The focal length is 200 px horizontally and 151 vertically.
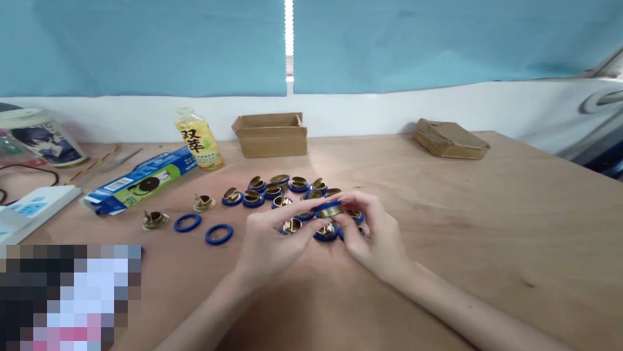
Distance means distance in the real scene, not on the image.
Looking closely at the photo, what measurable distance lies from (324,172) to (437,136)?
336 millimetres

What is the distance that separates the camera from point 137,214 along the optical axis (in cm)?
38.5

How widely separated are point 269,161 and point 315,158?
127 mm

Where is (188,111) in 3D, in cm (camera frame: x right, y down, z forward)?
(-25.5, -17.4, 37.5)

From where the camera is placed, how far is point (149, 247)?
331 millimetres

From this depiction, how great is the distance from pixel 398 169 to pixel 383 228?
317 millimetres

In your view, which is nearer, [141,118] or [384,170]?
[384,170]

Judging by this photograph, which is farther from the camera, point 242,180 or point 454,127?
point 454,127

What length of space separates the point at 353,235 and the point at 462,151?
45.3 centimetres

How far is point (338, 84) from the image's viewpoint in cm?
48.6

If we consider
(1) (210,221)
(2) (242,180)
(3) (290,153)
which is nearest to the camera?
(1) (210,221)

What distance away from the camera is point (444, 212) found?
394 millimetres

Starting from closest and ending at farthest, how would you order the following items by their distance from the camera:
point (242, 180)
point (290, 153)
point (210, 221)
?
point (210, 221) → point (242, 180) → point (290, 153)

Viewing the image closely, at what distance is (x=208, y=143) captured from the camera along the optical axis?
43.2cm

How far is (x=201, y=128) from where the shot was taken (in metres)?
0.396

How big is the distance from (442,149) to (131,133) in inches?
36.52

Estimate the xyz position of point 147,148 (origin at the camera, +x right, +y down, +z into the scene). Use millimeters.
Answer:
(-510, -110, 579)

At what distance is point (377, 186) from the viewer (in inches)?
17.48

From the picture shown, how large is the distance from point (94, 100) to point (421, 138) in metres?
0.945

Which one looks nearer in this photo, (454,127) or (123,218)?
(123,218)

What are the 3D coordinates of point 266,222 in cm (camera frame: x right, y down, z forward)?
(-4.7, 6.3, 21.3)

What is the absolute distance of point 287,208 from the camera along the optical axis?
0.227 m

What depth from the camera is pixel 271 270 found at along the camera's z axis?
21.3cm
